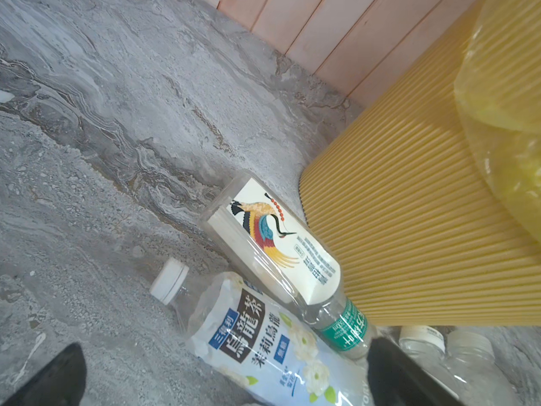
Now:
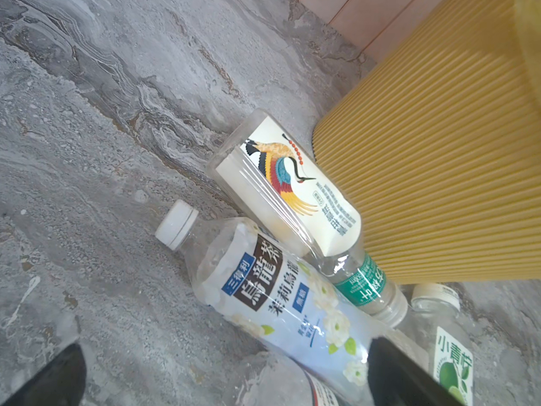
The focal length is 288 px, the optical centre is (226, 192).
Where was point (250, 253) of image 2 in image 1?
[234, 308]
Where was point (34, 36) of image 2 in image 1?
[45, 111]
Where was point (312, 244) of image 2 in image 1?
[294, 293]
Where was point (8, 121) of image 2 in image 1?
[21, 190]
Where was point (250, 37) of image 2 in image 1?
[239, 94]
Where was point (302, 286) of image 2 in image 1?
[283, 338]
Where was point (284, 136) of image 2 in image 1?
[266, 195]
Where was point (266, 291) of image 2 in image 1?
[249, 344]
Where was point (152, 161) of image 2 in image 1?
[148, 218]
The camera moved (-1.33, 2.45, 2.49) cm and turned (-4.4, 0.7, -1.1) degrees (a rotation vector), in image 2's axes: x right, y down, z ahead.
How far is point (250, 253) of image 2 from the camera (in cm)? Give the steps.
Match in image 1: (234, 308)
Lens distortion: small, but non-square pixels can throw off triangulation
Depth ≈ 18.1 cm
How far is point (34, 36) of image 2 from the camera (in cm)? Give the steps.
Match in image 1: (45, 111)
Lens distortion: small, but non-square pixels can throw off triangulation
Depth ≈ 23.3 cm
